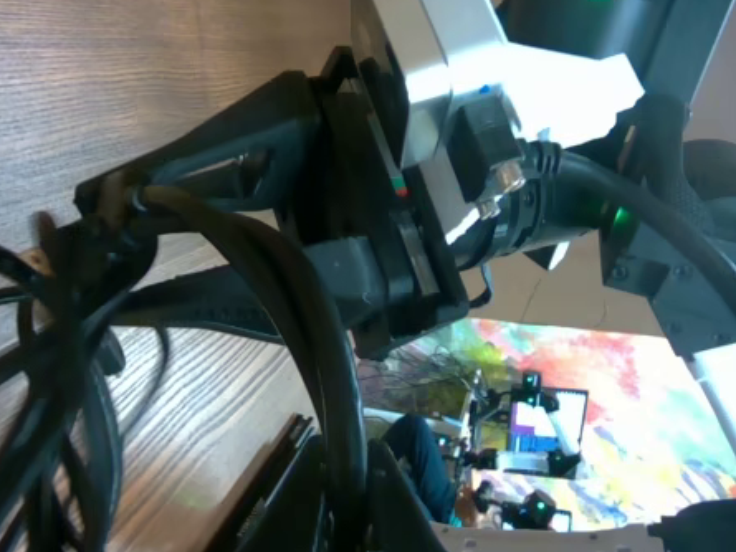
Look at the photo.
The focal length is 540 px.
the point at [280, 194] distance from viewpoint:
20.0 cm
nearest to cam (the point at [283, 466]|the point at [194, 256]):
the point at [194, 256]
direct distance the point at [280, 194]–the point at [81, 169]:
15.7 cm
distance camera to the point at [222, 364]:
44.7 cm
the point at [200, 71] rearward offset from the point at [81, 169]:
8.7 cm
